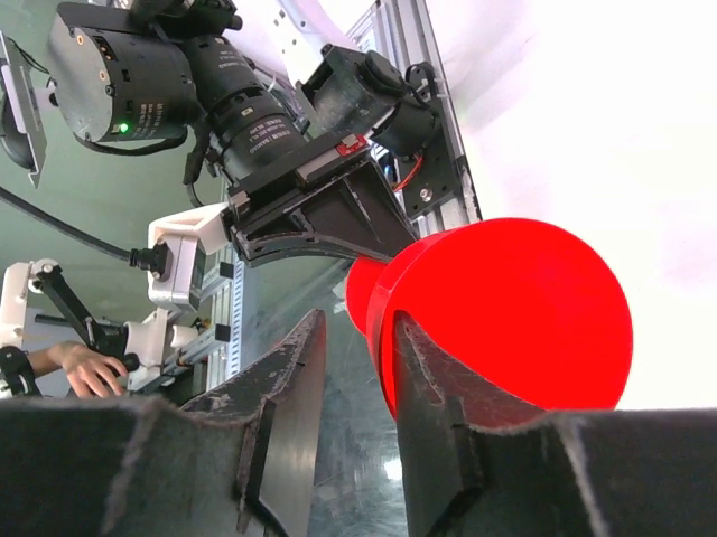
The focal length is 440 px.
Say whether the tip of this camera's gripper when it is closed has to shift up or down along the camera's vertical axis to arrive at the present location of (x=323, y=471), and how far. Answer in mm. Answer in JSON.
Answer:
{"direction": "down", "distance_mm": 212}

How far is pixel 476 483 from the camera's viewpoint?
0.05 metres

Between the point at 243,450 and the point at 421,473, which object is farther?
the point at 421,473

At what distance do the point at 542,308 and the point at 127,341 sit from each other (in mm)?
976

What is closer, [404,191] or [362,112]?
[362,112]

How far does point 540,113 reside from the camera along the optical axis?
1.306 ft

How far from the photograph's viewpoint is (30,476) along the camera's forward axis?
0.03 m

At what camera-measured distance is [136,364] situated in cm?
90.1

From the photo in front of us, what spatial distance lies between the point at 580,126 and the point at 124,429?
41.0 centimetres

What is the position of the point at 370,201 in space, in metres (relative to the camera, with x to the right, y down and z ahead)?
(0.005, -0.044, 0.288)

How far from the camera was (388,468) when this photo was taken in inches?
16.55

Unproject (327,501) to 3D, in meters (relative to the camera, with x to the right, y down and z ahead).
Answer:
(-0.037, 0.253, 0.471)

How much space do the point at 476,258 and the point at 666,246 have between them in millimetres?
216

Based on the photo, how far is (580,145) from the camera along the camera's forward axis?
1.183 feet

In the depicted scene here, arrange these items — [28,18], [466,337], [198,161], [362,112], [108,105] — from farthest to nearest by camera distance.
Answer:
[28,18] > [362,112] > [198,161] > [108,105] > [466,337]

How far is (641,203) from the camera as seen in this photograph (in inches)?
12.37

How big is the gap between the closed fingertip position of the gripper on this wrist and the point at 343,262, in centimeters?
41.6

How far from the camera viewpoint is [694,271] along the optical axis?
279 mm

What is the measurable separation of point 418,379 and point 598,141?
34.1cm

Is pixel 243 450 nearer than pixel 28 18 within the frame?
Yes

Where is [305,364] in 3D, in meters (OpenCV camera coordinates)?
(-0.013, 0.021, 0.097)

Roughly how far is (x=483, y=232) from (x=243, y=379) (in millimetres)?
99

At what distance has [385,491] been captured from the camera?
0.41 m

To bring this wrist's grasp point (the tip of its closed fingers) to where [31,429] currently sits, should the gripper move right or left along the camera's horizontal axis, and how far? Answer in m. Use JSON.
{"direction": "left", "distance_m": 0.023}

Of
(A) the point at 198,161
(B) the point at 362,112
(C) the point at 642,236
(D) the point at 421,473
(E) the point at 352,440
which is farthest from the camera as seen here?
(E) the point at 352,440

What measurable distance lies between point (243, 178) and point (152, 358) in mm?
788

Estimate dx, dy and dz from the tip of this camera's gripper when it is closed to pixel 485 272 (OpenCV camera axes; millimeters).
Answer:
(46, -15, 8)
